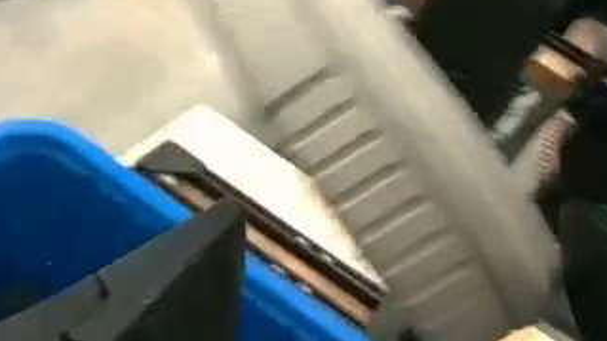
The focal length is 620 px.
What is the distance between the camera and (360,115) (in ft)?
0.289

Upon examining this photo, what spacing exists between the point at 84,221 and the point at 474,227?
1.443ft

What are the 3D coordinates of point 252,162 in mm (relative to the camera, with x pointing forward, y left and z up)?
(803, 64, 11)

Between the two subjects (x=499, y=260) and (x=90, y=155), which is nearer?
(x=499, y=260)

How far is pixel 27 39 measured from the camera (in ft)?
7.303

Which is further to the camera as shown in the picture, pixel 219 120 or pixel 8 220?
pixel 219 120

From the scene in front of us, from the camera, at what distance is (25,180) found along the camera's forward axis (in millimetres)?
445

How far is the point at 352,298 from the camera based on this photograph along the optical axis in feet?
2.297

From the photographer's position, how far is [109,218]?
474 millimetres

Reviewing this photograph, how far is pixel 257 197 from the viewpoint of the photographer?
0.760 m

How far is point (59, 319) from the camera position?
0.068 metres

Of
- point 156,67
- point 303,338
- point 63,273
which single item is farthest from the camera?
point 156,67

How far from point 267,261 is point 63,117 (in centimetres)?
153.4

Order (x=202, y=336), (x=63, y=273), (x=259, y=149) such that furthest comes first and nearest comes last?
(x=259, y=149), (x=63, y=273), (x=202, y=336)

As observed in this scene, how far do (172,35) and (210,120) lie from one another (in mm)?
1802

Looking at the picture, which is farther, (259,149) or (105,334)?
(259,149)

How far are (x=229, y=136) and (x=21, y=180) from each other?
1.296ft

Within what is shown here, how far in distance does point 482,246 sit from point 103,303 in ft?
0.164

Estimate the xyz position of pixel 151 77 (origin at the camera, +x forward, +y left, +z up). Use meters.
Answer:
(2.297, 0.551, 0.345)

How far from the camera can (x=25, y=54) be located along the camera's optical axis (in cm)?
217.0

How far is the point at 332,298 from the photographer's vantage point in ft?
2.262

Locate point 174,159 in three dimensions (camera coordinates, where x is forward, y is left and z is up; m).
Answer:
(0.755, 0.152, 0.015)

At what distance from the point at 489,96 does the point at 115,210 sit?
0.403m
